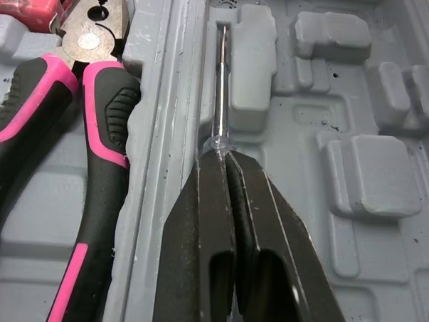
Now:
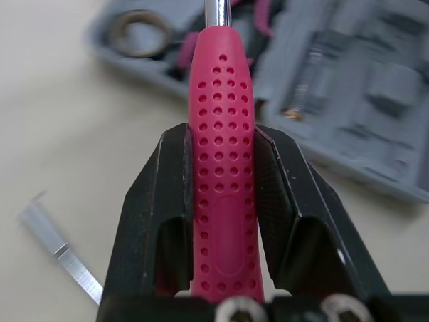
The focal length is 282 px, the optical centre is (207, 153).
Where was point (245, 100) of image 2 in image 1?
moved
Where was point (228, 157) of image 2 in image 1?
moved
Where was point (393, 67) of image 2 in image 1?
[305, 93]
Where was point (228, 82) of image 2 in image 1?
moved
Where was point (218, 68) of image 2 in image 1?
moved
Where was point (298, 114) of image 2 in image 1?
hidden
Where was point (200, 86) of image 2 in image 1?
moved
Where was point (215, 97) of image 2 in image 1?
moved
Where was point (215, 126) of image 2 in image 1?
moved
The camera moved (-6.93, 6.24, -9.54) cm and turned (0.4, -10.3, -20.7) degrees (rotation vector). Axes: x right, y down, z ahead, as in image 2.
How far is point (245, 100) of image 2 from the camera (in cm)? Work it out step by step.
Same point in image 1: it moved, so can't triangulate
Depth ≈ 9.2 cm
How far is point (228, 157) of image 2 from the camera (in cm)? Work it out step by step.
Same point in image 1: it moved, so can't triangulate
Depth ≈ 8.4 cm
